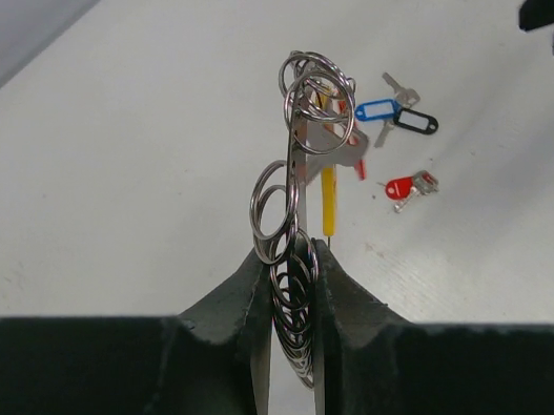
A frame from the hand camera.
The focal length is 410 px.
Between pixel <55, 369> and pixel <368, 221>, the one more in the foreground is pixel <55, 369>.
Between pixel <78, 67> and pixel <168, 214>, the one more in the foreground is pixel <168, 214>.
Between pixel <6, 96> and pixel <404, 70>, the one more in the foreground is pixel <404, 70>.
